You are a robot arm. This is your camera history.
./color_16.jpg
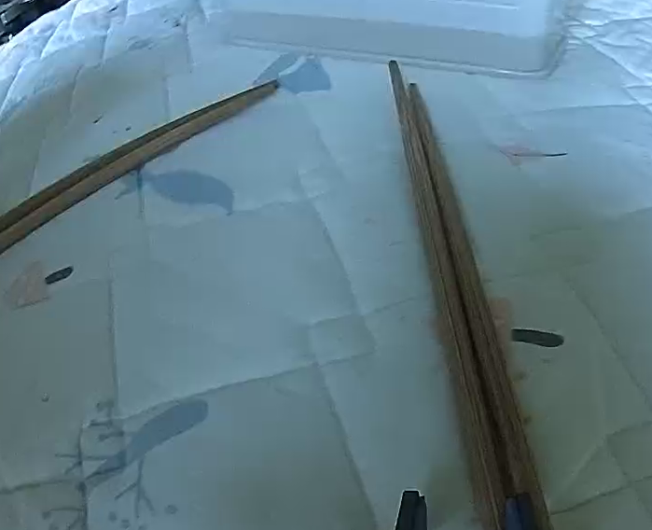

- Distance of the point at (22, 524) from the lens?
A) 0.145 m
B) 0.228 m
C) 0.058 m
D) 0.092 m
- A
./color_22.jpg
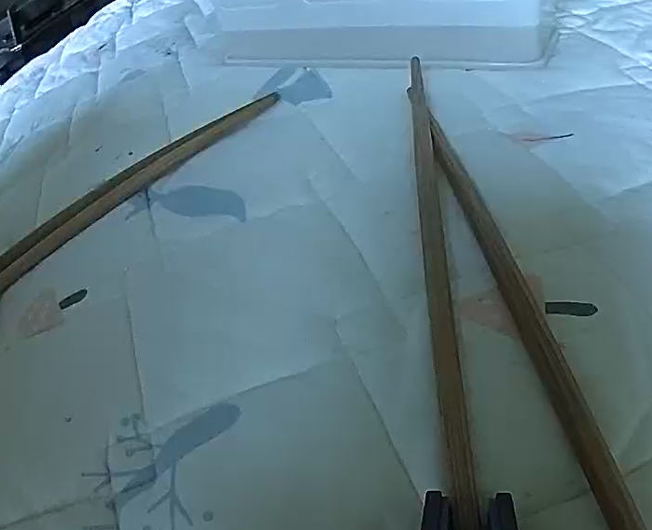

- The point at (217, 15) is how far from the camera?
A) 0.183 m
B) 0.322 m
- B
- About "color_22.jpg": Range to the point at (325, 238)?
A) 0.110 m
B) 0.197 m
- B
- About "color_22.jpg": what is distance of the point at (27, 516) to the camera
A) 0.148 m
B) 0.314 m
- A
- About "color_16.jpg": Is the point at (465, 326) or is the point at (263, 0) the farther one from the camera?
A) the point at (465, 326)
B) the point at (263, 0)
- B
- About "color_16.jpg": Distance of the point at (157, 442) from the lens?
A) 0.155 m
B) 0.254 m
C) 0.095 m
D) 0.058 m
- A
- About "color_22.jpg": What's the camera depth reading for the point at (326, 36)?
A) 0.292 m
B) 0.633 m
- A
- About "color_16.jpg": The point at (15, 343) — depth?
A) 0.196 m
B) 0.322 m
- A
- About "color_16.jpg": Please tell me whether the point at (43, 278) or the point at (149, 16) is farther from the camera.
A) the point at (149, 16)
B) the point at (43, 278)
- A
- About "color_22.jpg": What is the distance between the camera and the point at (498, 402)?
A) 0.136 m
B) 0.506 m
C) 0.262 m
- A
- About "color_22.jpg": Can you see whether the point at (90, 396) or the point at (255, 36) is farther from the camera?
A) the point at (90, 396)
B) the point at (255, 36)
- B
